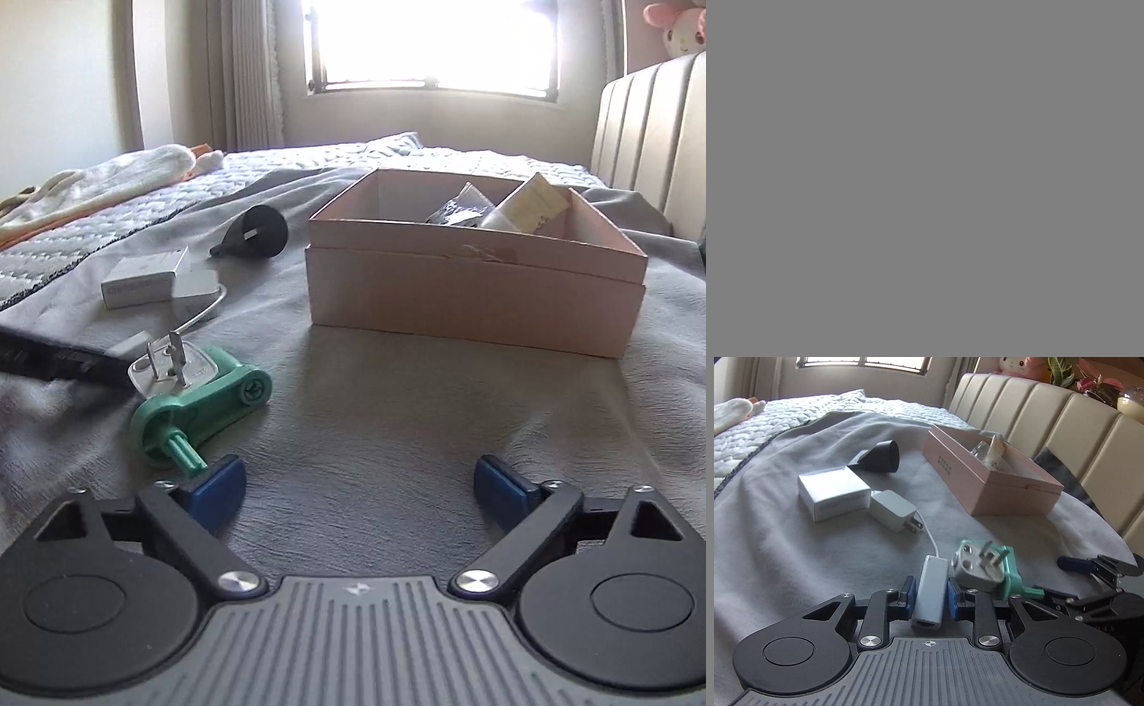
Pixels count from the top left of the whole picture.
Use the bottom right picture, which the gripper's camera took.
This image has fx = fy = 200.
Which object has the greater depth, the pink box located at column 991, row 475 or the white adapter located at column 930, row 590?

the pink box

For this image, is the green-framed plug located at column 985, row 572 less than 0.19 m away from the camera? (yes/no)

yes

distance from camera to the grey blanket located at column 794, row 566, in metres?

~0.127 m

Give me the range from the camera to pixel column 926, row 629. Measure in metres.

~0.124 m

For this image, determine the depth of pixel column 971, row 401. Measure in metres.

~0.940 m

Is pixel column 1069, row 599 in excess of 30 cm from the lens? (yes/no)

no

